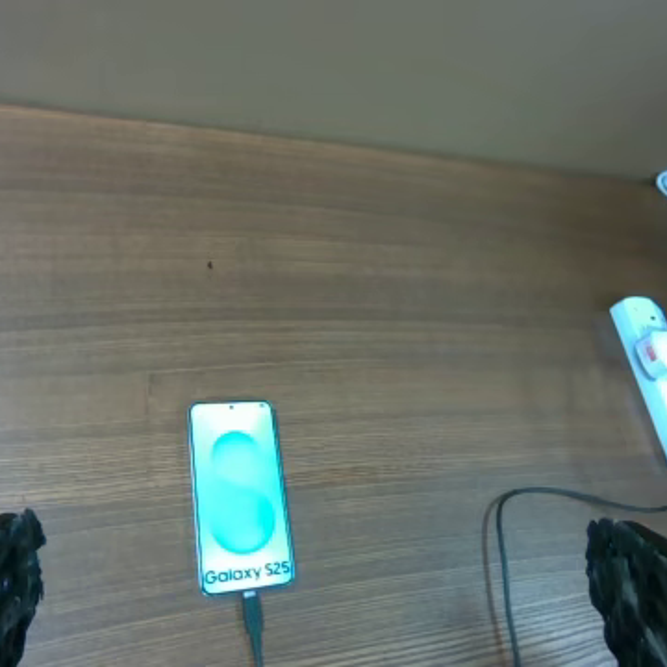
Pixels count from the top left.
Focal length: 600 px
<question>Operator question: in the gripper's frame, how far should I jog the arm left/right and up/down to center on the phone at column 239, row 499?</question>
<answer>Left by 6.5 cm and down by 24.3 cm</answer>
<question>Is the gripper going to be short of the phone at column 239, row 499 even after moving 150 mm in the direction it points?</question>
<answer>Yes</answer>
